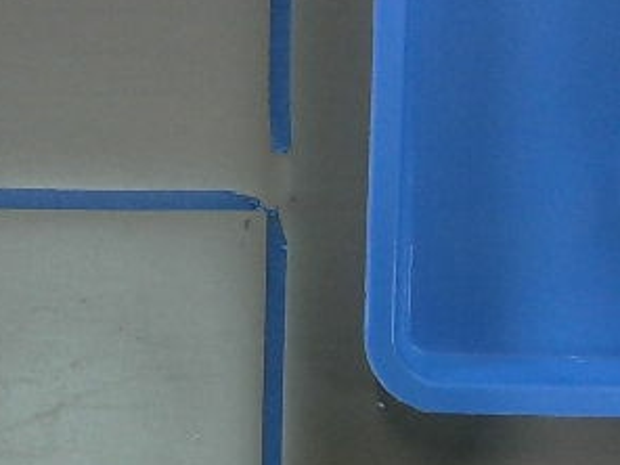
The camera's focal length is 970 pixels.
How far back from the lens is the spot at pixel (x=426, y=407)? [mm] Use a full sentence.
The z-distance from the camera to the spot at pixel (x=426, y=407) is 457 mm.
distance from the spot at pixel (x=340, y=137) to the spot at pixel (x=7, y=86)? [mm] Use a full sentence.
The spot at pixel (x=7, y=86) lies at a distance from the spot at pixel (x=340, y=137) of about 166 mm.
Work out how far the spot at pixel (x=396, y=30) is from the camera's viewpoint. [mm] Use a full sentence.
From where the picture was taken, the spot at pixel (x=396, y=30) is about 453 mm away.
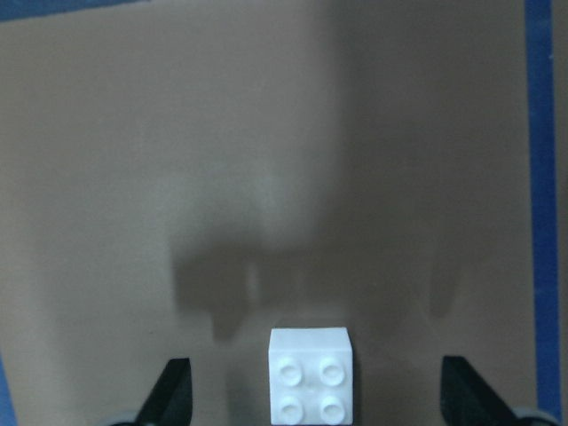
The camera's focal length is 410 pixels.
How far back from the lens is the spot at pixel (x=21, y=125)? [mm] Use a full sentence.
The z-distance from the camera to the spot at pixel (x=21, y=125) is 171 mm.
distance from the spot at pixel (x=422, y=305) to the spot at pixel (x=10, y=359)? [mm] Use a full sentence.
The spot at pixel (x=10, y=359) lies at a distance from the spot at pixel (x=422, y=305) of about 186 mm.
Work out how far the spot at pixel (x=10, y=359) is from the camera's viewpoint. [mm] Use a full sentence.
From where the picture was taken, the spot at pixel (x=10, y=359) is about 186 mm away.
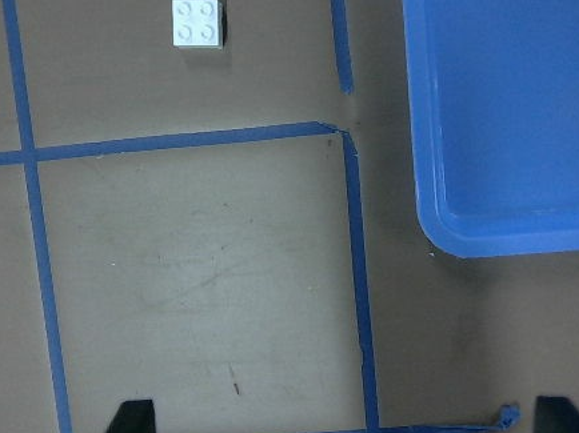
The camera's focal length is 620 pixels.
How far back from the lens is the spot at pixel (x=24, y=416)? [mm] Use a full sentence.
The z-distance from the camera to the spot at pixel (x=24, y=416) is 501 mm.
distance from the spot at pixel (x=543, y=393) to the spot at pixel (x=443, y=247)? [mm] Use a full sentence.
The spot at pixel (x=443, y=247) lies at a distance from the spot at pixel (x=543, y=393) of about 150 mm.
Work out how far the spot at pixel (x=174, y=161) is from the camera's viewpoint. [mm] Use a full sentence.
From where the picture was taken, the spot at pixel (x=174, y=161) is about 462 mm away.
